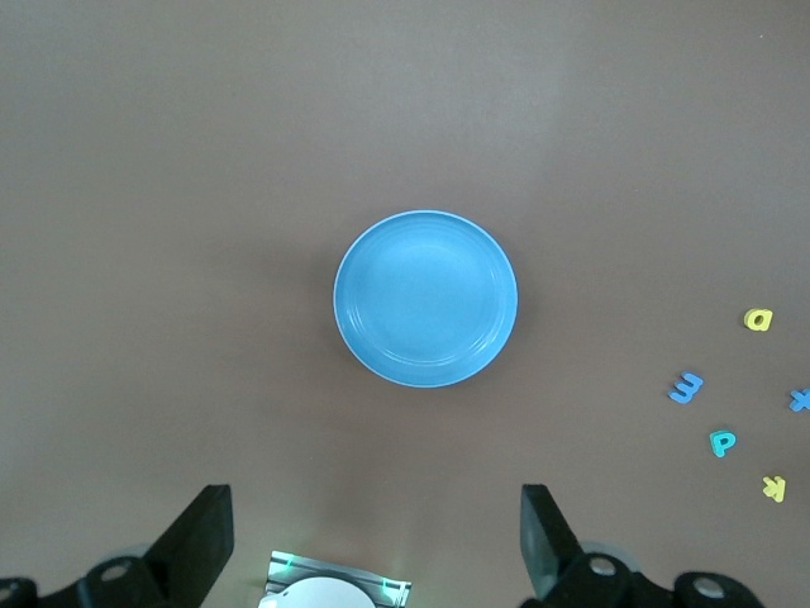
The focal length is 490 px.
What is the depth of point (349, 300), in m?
0.54
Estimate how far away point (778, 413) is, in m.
0.58
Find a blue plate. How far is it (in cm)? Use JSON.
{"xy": [425, 288], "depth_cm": 54.3}
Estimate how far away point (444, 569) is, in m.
0.66
